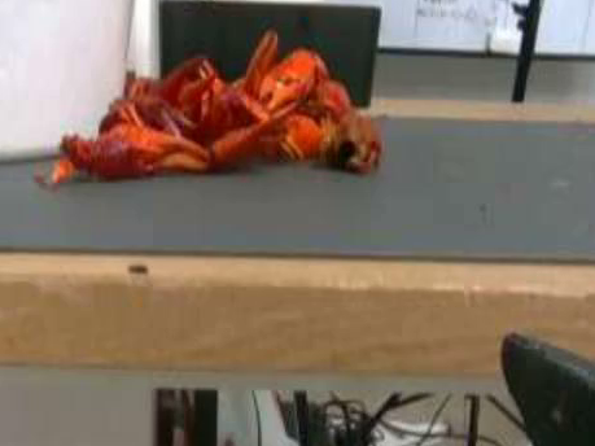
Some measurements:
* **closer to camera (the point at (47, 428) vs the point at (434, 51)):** The point at (47, 428).
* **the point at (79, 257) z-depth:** 18 cm.
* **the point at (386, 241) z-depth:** 22 cm.
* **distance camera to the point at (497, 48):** 278 cm.
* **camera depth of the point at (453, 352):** 19 cm.
